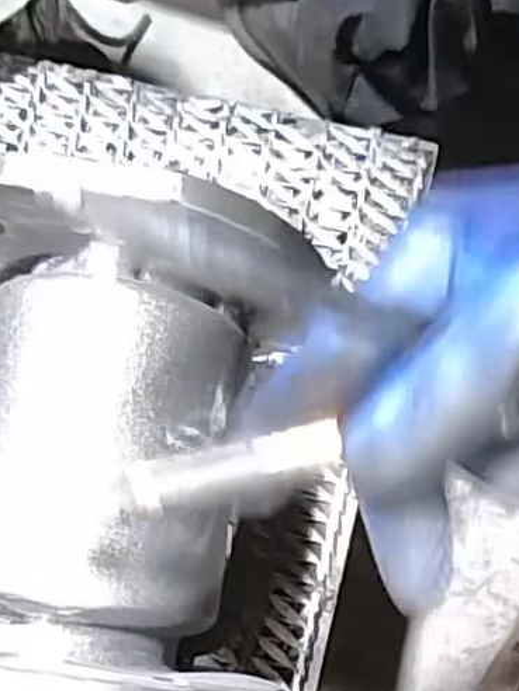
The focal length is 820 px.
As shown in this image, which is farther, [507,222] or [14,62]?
[14,62]

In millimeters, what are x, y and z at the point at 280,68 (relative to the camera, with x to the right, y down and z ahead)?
(20, -239, 783)

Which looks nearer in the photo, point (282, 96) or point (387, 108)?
point (387, 108)

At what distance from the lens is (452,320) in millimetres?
213

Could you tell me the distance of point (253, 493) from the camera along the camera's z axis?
0.25 m

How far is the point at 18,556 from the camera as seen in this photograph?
0.29m

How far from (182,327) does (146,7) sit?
573 mm

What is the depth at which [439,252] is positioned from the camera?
222mm

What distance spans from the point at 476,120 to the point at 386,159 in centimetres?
20.5

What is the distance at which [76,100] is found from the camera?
54.9cm

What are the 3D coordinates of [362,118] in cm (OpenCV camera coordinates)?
(7.8, -16.6, 65.7)

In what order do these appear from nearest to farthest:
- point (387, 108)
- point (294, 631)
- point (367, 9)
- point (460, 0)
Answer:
point (294, 631)
point (460, 0)
point (367, 9)
point (387, 108)

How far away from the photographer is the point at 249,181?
0.54 m

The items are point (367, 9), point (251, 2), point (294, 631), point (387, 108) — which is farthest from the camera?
point (251, 2)

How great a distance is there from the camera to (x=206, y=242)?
0.19 m

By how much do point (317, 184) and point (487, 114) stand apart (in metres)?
0.23

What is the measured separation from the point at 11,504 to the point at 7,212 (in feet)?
0.37

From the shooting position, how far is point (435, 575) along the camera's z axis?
9.20 inches

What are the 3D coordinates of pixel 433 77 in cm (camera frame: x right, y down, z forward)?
(11.9, -17.7, 59.7)

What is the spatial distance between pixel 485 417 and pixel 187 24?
2.294 feet

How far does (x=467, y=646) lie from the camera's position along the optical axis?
612mm

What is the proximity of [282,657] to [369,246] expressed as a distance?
0.821 ft

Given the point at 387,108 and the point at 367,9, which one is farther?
the point at 387,108
